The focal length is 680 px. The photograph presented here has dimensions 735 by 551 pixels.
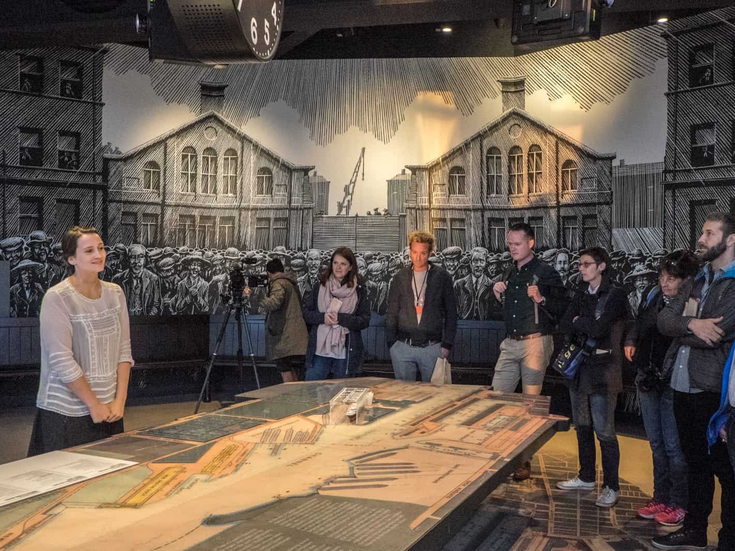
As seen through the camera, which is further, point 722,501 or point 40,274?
point 40,274

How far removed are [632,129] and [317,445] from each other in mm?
6184

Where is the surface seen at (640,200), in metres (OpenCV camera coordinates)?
(3.01, -0.83, 7.49)

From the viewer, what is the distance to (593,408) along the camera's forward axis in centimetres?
468

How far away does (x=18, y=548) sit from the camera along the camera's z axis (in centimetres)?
163

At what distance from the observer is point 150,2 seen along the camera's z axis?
4.02 m

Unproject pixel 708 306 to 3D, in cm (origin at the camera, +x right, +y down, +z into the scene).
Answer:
(181, 16, 360)

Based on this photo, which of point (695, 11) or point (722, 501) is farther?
point (695, 11)

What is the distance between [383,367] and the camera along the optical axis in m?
8.23

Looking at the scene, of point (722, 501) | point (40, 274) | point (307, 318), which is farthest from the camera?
point (40, 274)

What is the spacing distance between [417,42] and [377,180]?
5.98 feet

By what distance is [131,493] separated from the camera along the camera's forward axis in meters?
2.04

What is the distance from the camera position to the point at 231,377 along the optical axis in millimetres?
9217

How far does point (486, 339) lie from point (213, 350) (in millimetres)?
3545

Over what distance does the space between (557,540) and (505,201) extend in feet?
17.0

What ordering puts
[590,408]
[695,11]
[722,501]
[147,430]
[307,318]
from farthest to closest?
[695,11]
[307,318]
[590,408]
[722,501]
[147,430]

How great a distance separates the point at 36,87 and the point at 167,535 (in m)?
8.25

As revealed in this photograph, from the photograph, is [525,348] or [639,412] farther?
[639,412]

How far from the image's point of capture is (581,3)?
4794 mm

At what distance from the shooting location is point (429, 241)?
546 cm

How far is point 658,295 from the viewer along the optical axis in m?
4.78

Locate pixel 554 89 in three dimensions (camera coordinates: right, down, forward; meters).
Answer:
(2.21, -2.20, 8.03)

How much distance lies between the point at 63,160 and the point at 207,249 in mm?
2081
